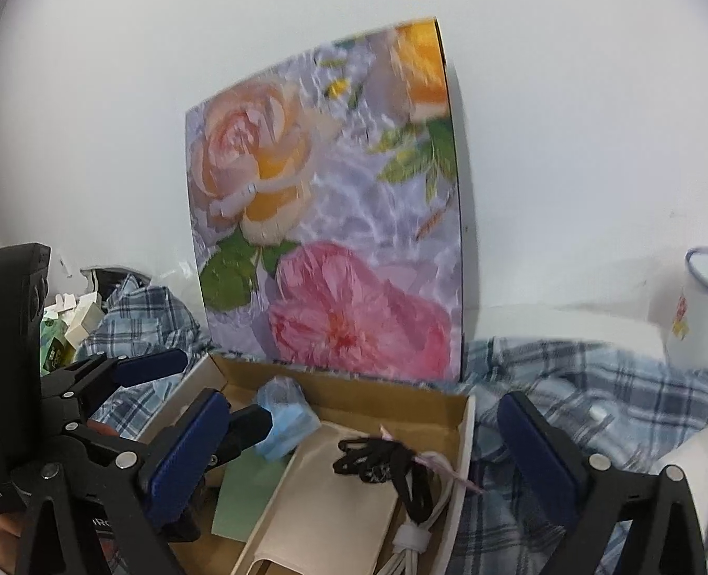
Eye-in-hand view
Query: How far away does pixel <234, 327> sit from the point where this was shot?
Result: 35 cm
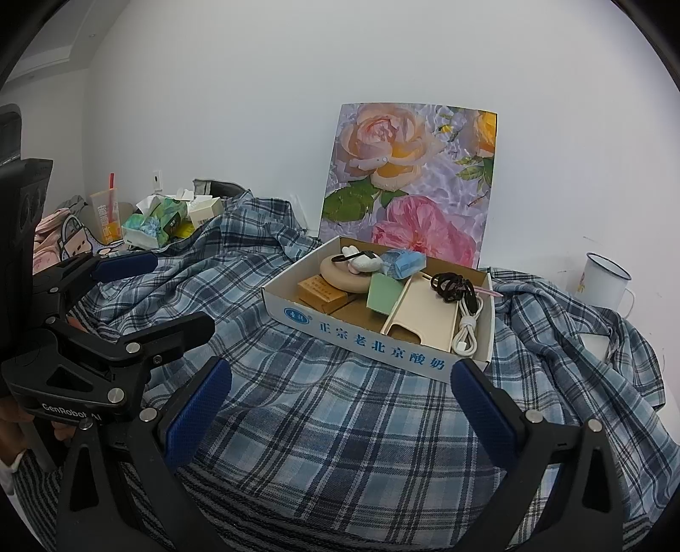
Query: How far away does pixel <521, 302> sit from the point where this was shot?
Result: 28 cm
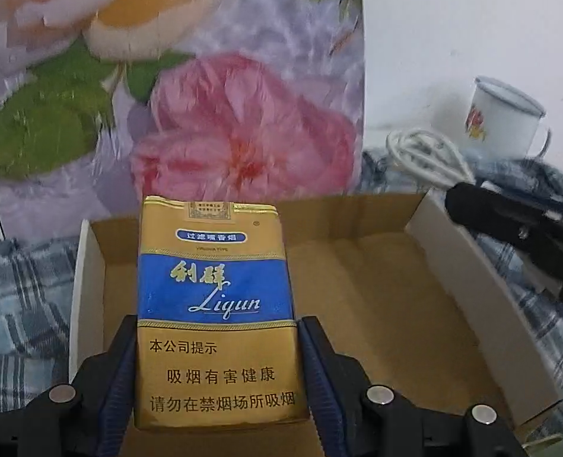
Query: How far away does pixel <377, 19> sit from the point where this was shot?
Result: 36 cm
